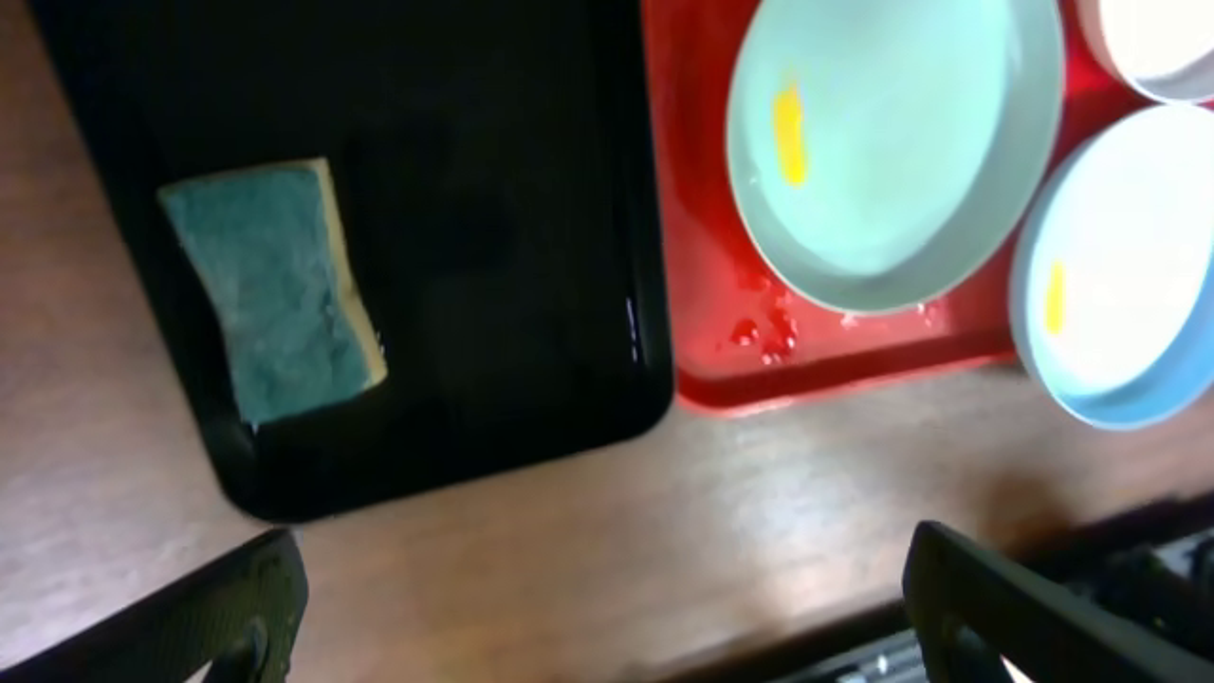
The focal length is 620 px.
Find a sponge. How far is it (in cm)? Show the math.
Pixel: (275, 285)
Edge pixels: (240, 172), (318, 406)
Size in the image = √((318 − 240)² + (406 − 172)²) = 247 px
Actual size ≈ 8.9 cm
Depth = focal length × actual size ÷ size in the image = 620 × 8.9 ÷ 247 = 22.3 cm
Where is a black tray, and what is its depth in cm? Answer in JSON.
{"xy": [496, 228], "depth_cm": 27.2}
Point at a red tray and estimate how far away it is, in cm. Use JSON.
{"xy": [693, 228], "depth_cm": 29.8}
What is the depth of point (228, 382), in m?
0.239
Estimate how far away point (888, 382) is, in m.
0.350
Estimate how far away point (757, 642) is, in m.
0.399
